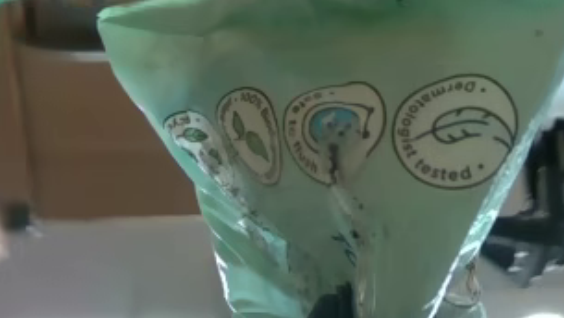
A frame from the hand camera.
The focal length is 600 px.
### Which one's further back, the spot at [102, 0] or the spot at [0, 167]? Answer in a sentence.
When the spot at [102, 0] and the spot at [0, 167] are compared by camera distance, the farther is the spot at [0, 167].

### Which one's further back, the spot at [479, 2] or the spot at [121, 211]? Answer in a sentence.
When the spot at [479, 2] and the spot at [121, 211] are compared by camera distance, the farther is the spot at [121, 211].

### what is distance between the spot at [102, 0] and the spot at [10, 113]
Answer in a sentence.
The distance of the spot at [102, 0] from the spot at [10, 113] is about 24.9 in.

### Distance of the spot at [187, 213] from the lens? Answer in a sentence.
Along the camera's viewing axis, the spot at [187, 213] is 44.6 in out.

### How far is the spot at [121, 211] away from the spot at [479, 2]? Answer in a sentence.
Taking depth into account, the spot at [121, 211] and the spot at [479, 2] are 42.7 in apart.

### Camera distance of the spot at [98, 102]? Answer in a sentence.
Looking through the camera, the spot at [98, 102] is about 40.5 in away.

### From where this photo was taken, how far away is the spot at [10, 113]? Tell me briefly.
The depth of the spot at [10, 113] is 40.5 in.

